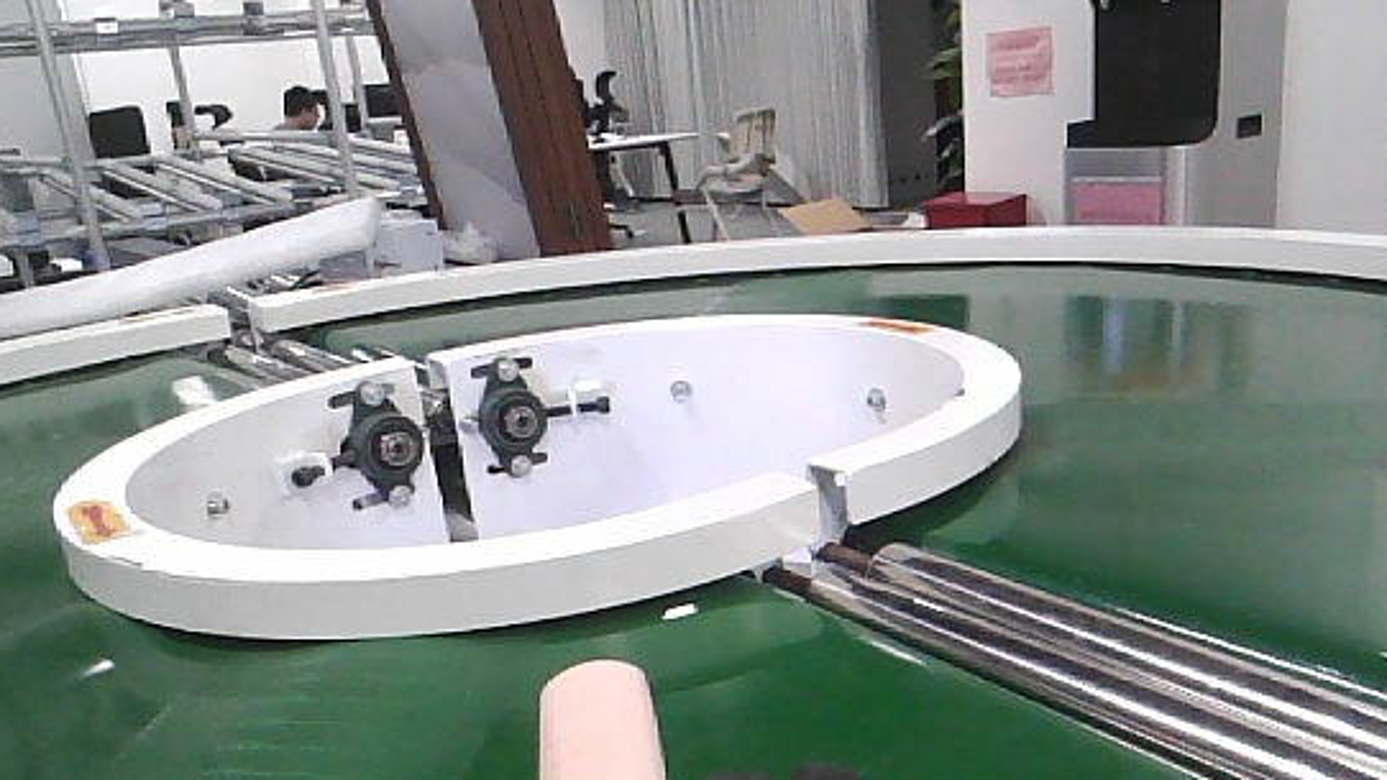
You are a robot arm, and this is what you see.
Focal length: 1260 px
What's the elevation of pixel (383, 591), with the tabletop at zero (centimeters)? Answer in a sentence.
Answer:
Its height is 2.9 cm.
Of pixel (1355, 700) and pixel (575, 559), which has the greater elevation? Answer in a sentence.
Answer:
Pixel (575, 559) is higher.
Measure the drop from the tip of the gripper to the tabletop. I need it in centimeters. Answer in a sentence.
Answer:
The tips are 17.9 cm up.
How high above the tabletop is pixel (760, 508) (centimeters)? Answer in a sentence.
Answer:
It's 3.8 cm up.
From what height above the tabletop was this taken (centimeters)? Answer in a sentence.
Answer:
The camera is at 24.9 cm.
